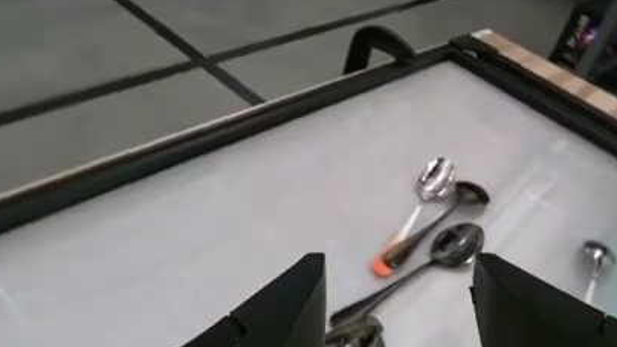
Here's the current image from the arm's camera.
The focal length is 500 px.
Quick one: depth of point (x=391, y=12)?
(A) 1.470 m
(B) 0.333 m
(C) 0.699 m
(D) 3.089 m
D
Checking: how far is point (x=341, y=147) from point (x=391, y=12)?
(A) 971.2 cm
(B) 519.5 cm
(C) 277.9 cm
C
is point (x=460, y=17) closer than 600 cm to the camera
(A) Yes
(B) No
A
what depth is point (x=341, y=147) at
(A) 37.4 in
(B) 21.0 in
B
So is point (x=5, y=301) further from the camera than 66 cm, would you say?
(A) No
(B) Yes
A
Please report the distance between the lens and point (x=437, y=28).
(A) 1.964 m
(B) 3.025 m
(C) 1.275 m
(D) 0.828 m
B
